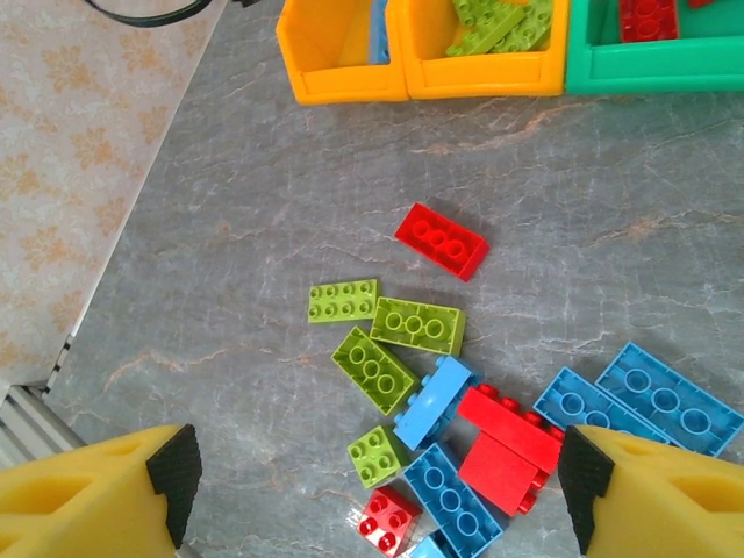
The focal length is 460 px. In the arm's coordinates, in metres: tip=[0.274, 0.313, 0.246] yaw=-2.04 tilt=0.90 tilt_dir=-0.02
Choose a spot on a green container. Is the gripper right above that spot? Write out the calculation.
Green container: at (703, 61)
Where the gripper would land: (543, 435)
Gap right in the image ~ 0.116 m
Gap up in the image ~ 0.205 m
Image right, in the arm's axes = (cos(yaw), sin(yaw)) = (cos(-2.04), sin(-2.04)) = (-0.452, -0.892)
Image up, in the arm's axes = (-sin(yaw), cos(yaw)) = (0.892, -0.452)
Move = gap right * image right + gap up * image up = 0.116 * (-0.452, -0.892) + 0.205 * (0.892, -0.452) = (0.130, -0.196) m
New position = tip + move = (0.274, 0.313) + (0.130, -0.196) = (0.404, 0.117) m
Distance to move = sqrt(0.130**2 + (-0.196)**2) = 0.235 m
Lined up (within 0.02 m)? 0.235 >= 0.02, so no
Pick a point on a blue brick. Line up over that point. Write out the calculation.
Blue brick: at (695, 421)
Where the gripper would land: (543, 435)
Gap right in the image ~ 0.076 m
Gap up in the image ~ 0.006 m
Image right, in the arm's axes = (cos(yaw), sin(yaw)) = (cos(-2.04), sin(-2.04)) = (-0.452, -0.892)
Image up, in the arm's axes = (-sin(yaw), cos(yaw)) = (0.892, -0.452)
Move = gap right * image right + gap up * image up = 0.076 * (-0.452, -0.892) + 0.006 * (0.892, -0.452) = (-0.029, -0.071) m
New position = tip + move = (0.274, 0.313) + (-0.029, -0.071) = (0.245, 0.242) m
Distance to move = sqrt((-0.029)**2 + (-0.071)**2) = 0.077 m
Already lined up (within 0.02 m)? 0.077 >= 0.02, so no
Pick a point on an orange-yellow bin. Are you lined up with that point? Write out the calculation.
Orange-yellow bin: at (323, 34)
Where the gripper would land: (543, 435)
Gap right in the image ~ -0.156 m
Gap up in the image ~ 0.360 m
Image right, in the arm's axes = (cos(yaw), sin(yaw)) = (cos(-2.04), sin(-2.04)) = (-0.452, -0.892)
Image up, in the arm's axes = (-sin(yaw), cos(yaw)) = (0.892, -0.452)
Move = gap right * image right + gap up * image up = -0.156 * (-0.452, -0.892) + 0.360 * (0.892, -0.452) = (0.392, -0.024) m
New position = tip + move = (0.274, 0.313) + (0.392, -0.024) = (0.666, 0.289) m
Distance to move = sqrt(0.392**2 + (-0.024)**2) = 0.393 m
Lined up (within 0.02 m)? 0.393 >= 0.02, so no
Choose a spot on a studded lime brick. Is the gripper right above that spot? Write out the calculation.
Studded lime brick: at (337, 301)
Where the gripper would land: (543, 435)
Gap right in the image ~ -0.154 m
Gap up in the image ~ 0.104 m
Image right, in the arm's axes = (cos(yaw), sin(yaw)) = (cos(-2.04), sin(-2.04)) = (-0.452, -0.892)
Image up, in the arm's axes = (-sin(yaw), cos(yaw)) = (0.892, -0.452)
Move = gap right * image right + gap up * image up = -0.154 * (-0.452, -0.892) + 0.104 * (0.892, -0.452) = (0.162, 0.090) m
New position = tip + move = (0.274, 0.313) + (0.162, 0.090) = (0.436, 0.403) m
Distance to move = sqrt(0.162**2 + 0.090**2) = 0.185 m
Lined up (within 0.02 m)? 0.185 >= 0.02, so no
